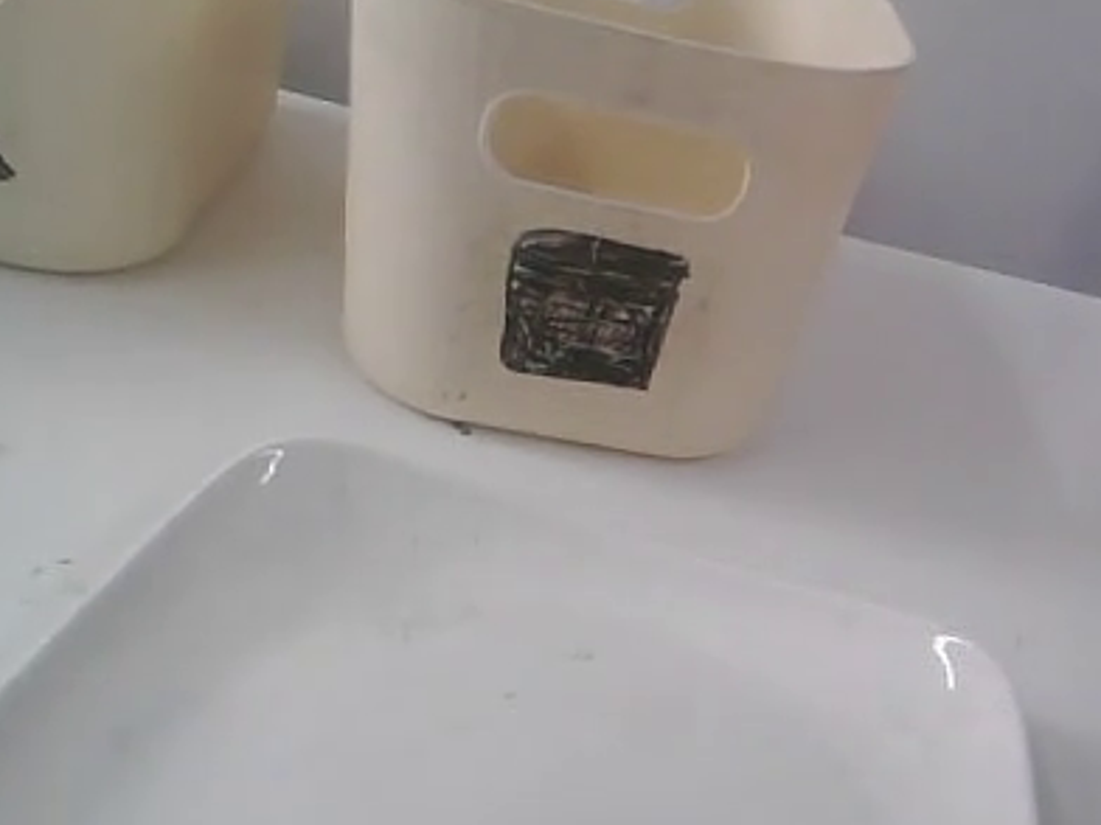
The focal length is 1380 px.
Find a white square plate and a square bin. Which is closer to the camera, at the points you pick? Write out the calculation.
White square plate: pixel (403, 787), depth ≈ 34.2 cm
Square bin: pixel (599, 225), depth ≈ 42.4 cm
Compare the depths: 34.2 < 42.4
Closer: white square plate
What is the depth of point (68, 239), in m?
0.494
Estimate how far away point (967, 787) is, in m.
0.381
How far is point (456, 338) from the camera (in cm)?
45.7
